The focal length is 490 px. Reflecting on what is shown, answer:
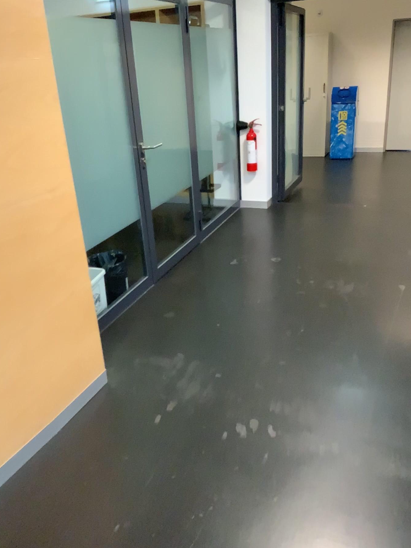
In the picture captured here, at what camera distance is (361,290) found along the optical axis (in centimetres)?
335

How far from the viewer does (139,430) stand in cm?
218

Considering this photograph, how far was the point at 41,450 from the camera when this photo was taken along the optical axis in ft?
6.81

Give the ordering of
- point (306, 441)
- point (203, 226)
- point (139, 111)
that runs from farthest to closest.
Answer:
1. point (203, 226)
2. point (139, 111)
3. point (306, 441)

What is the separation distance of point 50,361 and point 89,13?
1.89 m

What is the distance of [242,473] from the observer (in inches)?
75.2

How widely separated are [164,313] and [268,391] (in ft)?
3.41

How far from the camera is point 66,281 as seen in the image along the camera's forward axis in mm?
2167

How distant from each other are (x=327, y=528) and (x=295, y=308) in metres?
1.64

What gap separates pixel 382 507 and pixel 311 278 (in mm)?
1996

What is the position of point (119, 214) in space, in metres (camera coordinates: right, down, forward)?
(-0.56, -0.39, 3.17)

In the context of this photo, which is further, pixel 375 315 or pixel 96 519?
pixel 375 315

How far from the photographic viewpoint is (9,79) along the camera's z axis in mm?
1726

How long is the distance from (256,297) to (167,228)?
114 centimetres

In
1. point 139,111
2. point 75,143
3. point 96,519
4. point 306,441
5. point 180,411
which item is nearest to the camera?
point 96,519

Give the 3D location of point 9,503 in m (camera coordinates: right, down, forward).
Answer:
(-0.72, 0.84, 1.80)

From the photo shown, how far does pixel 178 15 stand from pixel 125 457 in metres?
3.23

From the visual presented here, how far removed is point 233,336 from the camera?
2.90m

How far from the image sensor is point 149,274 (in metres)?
3.54

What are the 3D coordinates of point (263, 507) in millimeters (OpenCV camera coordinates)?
(205, 828, 1749)

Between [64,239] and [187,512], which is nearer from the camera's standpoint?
[187,512]

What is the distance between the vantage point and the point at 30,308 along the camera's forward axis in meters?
1.95
